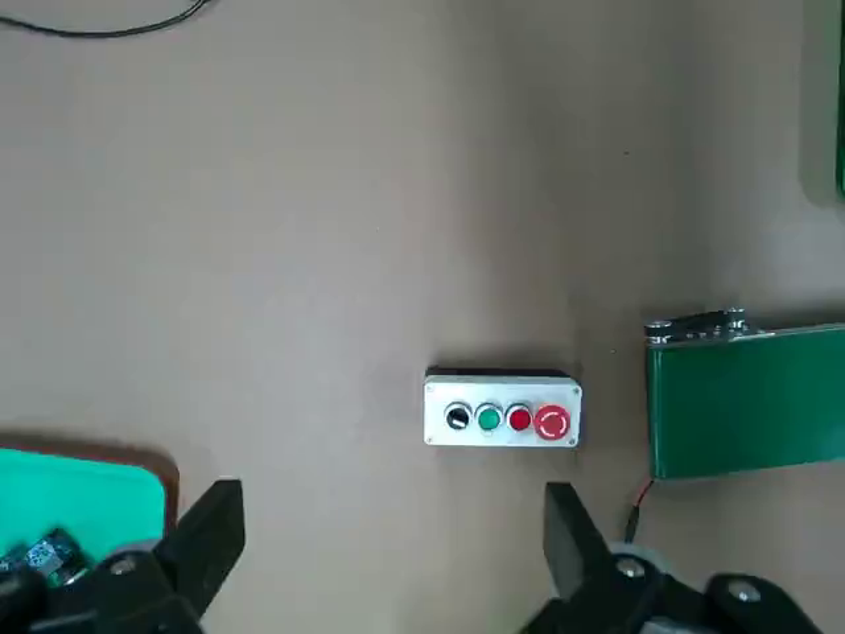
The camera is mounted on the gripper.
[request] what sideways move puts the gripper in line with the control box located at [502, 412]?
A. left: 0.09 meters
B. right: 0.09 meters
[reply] B. right: 0.09 meters
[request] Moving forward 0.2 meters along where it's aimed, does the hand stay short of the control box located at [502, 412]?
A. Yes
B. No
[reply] A. Yes
